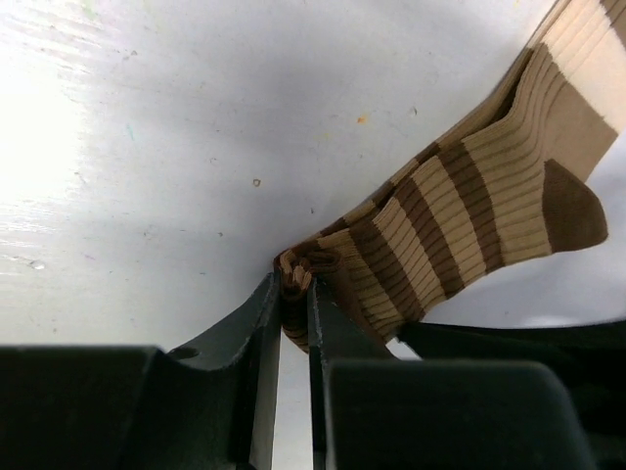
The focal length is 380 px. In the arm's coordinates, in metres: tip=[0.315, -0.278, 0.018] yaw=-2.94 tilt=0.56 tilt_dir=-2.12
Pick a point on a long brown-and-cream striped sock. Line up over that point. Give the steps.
Long brown-and-cream striped sock: at (487, 201)
Where the gripper would land: (287, 270)
Gap right in the image ~ 0.087 m
Gap up in the image ~ 0.022 m
Image right, in the arm's axes = (cos(yaw), sin(yaw)) = (cos(-2.94), sin(-2.94)) = (-0.980, -0.200)
Image up, in the arm's axes = (-sin(yaw), cos(yaw)) = (0.200, -0.980)
Move = gap right * image right + gap up * image up = 0.087 * (-0.980, -0.200) + 0.022 * (0.200, -0.980) = (-0.081, -0.039) m
Target = tip + move = (0.315, -0.278) + (-0.081, -0.039) = (0.234, -0.317) m
Distance to move = sqrt((-0.081)**2 + (-0.039)**2) = 0.090 m
Lined up to begin with (within 0.02 m)? 0.090 >= 0.02, so no
